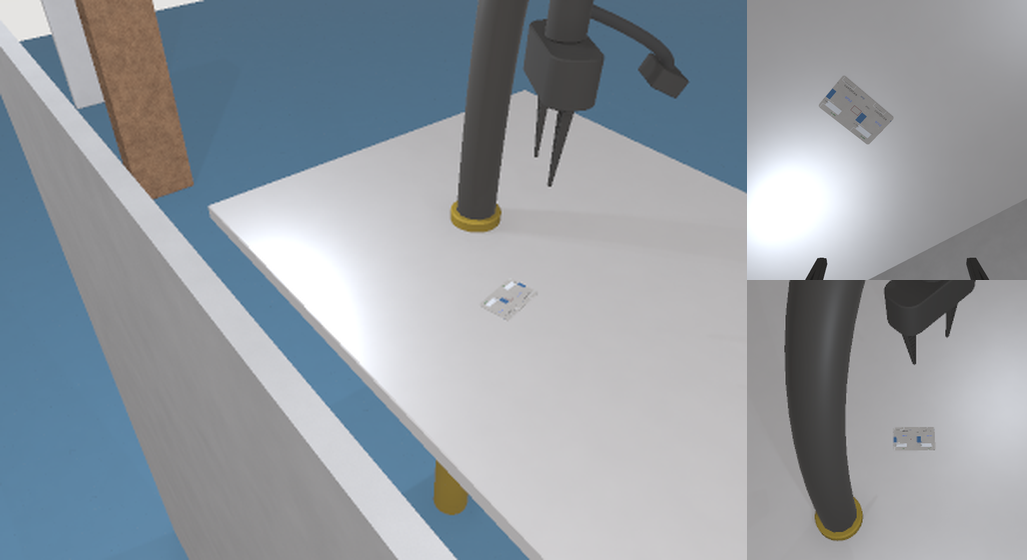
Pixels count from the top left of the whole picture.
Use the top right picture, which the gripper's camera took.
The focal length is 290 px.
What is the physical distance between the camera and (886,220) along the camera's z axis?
458mm

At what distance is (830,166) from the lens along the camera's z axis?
41.5cm

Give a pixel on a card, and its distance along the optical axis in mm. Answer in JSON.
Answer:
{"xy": [855, 110], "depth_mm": 378}

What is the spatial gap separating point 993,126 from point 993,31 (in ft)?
0.40

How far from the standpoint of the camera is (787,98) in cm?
37.0

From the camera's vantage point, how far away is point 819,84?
1.193 feet

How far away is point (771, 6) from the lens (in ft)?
1.07

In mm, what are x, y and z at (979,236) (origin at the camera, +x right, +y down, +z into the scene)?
(243, 253, 754)

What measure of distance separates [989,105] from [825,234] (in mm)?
319

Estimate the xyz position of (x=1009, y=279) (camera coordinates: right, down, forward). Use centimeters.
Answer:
(26.4, 30.2, 62.1)

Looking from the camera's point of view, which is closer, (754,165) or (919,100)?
(919,100)

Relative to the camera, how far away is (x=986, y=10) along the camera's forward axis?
330 mm

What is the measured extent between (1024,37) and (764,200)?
42.0 centimetres

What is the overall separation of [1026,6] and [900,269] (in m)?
0.74

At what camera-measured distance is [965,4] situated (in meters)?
0.33

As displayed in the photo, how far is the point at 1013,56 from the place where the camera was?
35.3cm
